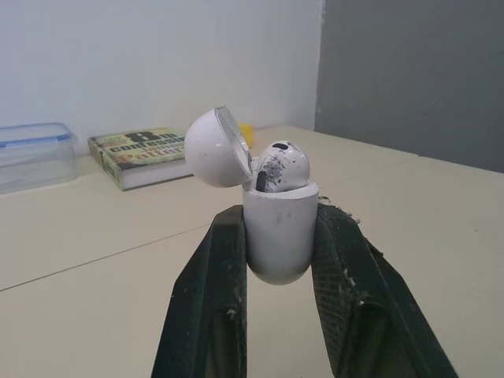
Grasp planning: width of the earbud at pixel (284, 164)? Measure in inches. 0.5 inches
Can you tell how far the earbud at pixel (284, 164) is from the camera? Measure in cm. 7.7 centimeters
